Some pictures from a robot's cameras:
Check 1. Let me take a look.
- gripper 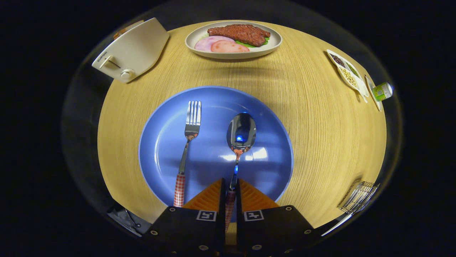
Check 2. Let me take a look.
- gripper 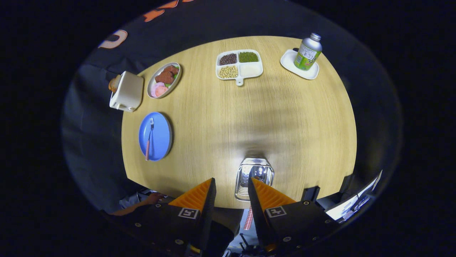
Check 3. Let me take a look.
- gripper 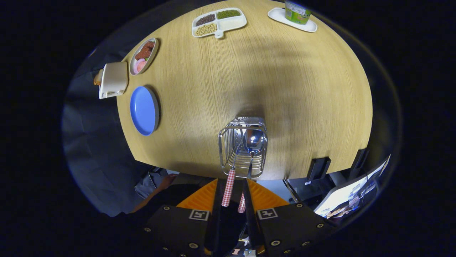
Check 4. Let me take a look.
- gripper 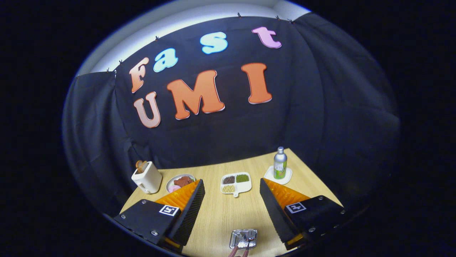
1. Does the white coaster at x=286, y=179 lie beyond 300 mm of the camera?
Yep
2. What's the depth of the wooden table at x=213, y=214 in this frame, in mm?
376 mm
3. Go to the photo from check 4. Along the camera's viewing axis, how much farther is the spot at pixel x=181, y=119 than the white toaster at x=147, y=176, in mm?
262 mm
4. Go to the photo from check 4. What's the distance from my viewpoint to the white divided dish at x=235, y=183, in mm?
549 mm
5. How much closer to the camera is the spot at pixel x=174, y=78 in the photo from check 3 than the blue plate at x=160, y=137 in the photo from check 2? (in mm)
113 mm
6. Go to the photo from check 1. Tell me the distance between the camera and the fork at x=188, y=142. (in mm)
154 mm
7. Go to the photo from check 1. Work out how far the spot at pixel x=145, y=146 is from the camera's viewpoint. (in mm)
144 mm
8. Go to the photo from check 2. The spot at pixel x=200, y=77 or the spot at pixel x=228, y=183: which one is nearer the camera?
The spot at pixel x=228, y=183
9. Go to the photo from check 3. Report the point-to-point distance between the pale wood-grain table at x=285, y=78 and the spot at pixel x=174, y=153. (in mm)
435 mm
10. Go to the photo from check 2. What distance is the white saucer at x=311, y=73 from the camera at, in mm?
281 mm
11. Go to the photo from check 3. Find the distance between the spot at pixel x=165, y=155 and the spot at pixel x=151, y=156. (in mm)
146 mm
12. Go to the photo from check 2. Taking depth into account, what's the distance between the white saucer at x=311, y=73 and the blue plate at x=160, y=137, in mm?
616 mm
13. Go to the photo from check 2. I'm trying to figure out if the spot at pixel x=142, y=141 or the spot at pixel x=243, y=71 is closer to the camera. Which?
The spot at pixel x=243, y=71
